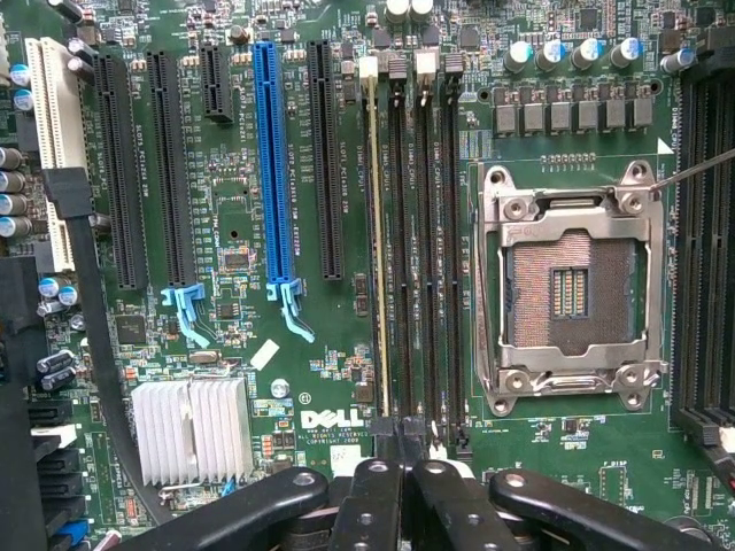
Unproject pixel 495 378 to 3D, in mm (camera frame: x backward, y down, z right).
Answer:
(-187, 40, 53)

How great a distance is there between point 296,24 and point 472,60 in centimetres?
7.0

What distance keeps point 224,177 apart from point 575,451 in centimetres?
18.8

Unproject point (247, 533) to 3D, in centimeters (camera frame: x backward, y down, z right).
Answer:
(-8.1, 4.5, -2.1)

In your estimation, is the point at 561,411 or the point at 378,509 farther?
the point at 561,411

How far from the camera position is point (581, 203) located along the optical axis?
0.582 ft

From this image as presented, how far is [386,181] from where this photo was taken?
0.180 metres

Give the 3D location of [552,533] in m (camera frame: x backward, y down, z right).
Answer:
(-0.087, 0.049, 0.036)

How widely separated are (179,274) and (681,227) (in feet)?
0.662

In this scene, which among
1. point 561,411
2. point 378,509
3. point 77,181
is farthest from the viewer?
point 561,411

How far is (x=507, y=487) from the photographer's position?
93mm

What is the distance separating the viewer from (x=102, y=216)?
0.178 m

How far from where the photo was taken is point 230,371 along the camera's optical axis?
0.191 metres

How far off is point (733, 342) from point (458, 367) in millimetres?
113

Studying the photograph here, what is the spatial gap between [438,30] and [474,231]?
79mm

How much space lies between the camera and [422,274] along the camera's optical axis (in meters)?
0.183

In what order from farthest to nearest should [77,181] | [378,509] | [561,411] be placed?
[561,411], [77,181], [378,509]

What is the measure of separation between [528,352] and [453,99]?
0.344ft

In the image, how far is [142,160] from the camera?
0.182 meters

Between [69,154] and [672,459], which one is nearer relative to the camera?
[69,154]

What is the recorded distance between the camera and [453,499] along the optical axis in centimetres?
8.7

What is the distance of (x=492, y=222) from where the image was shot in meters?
0.180
